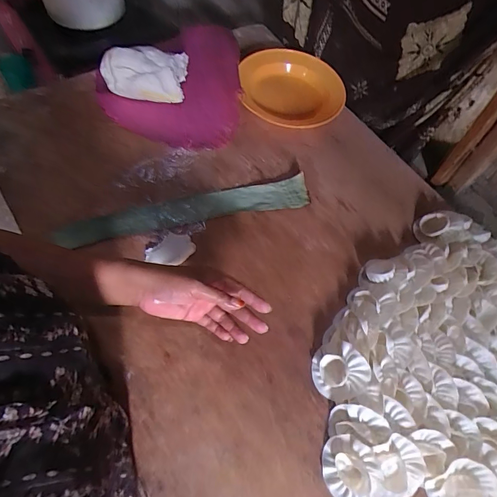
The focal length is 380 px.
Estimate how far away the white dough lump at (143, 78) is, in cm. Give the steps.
Endpoints: (99, 68), (186, 77)
Actual size ≈ 15.9 cm
Size in pixels = √((186 − 99)² + (77 − 68)²) = 87 px
Depth = focal length × actual size ÷ size in pixels = 380 × 15.9 ÷ 87 = 69.4 cm
